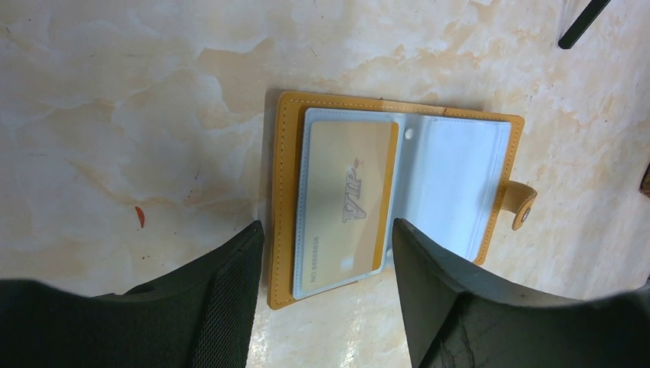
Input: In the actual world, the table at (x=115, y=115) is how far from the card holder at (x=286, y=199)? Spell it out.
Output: seven centimetres
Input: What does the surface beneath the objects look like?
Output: The surface is pale cream with a marbled pattern of tan patches.
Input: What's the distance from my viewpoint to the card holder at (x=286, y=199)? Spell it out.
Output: fifteen centimetres
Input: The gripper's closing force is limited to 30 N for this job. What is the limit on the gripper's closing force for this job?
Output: The gripper's closing force is limited to 30 N.
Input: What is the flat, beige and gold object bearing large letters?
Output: A plastic card
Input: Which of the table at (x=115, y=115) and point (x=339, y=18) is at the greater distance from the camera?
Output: point (x=339, y=18)
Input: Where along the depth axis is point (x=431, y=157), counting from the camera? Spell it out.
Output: nineteen centimetres
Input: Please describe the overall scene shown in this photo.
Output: An open tan holder with stitched edges and a snap strap lies on a pale, marbled surface, with a gold and beige card inside its clear sleeve. Two dark gripper fingers reach in from the bottom of the view. A thin black object is partly visible at the upper right, and a small red fleck lies on the left.
